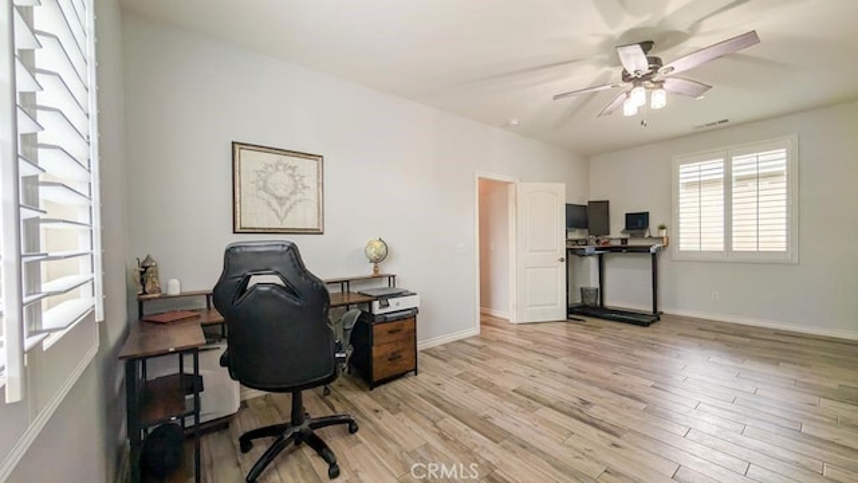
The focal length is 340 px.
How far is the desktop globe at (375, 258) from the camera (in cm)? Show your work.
Edge pixels: (376, 238), (376, 275)
Real span ≈ 35.9 cm
Apparent span = 275 − 238 = 37 px
Depth = focal length × real span ÷ apparent span = 340 × 35.9 ÷ 37 = 329.9 cm
